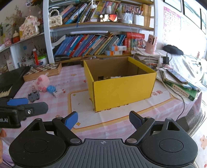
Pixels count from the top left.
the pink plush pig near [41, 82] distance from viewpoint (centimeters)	39.8
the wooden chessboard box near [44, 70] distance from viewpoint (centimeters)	54.3
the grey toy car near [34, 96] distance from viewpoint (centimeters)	35.1
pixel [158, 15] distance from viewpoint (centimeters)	87.4
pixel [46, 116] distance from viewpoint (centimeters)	29.7
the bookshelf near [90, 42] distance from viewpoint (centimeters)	73.7
